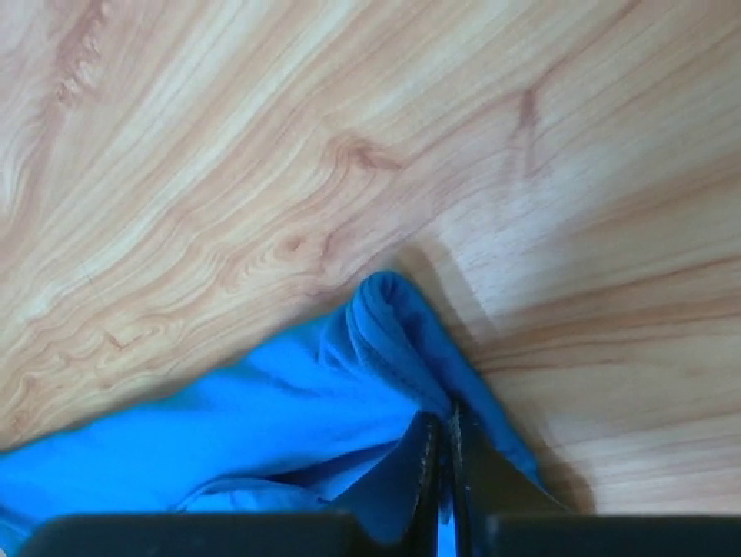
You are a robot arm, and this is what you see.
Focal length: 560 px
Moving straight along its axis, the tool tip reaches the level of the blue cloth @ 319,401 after 12 millimetres.
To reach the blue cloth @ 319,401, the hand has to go left.
